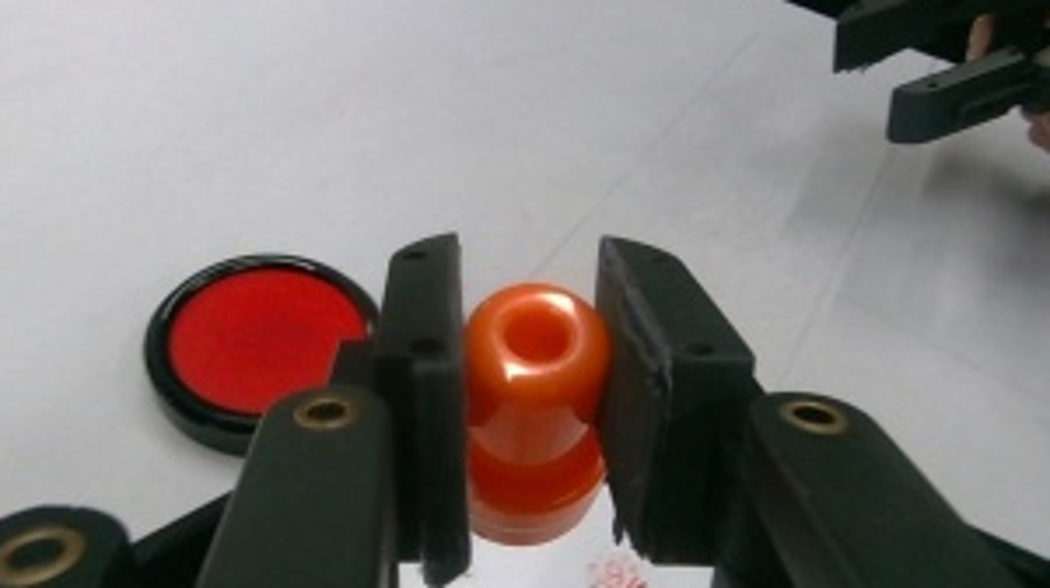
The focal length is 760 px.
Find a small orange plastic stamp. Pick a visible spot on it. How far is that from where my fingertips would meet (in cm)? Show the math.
Where the fingertips would meet: at (509, 341), depth ≈ 10.8 cm
Small orange plastic stamp: at (533, 330), depth ≈ 10.4 cm
Ahead = object depth − fingertip depth = 10.4 − 10.8 = -0.4 cm
Right of the fingertips ≈ 0.3 cm
Down from the fingertips ≈ -0.1 cm
Straight-line distance = √(ahead² + right² + down²) = √((-0.4)² + 0.3² + (-0.1)²) = 0.5 cm
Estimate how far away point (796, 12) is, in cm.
45.0
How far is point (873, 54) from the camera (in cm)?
30.1
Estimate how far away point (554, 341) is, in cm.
10.3
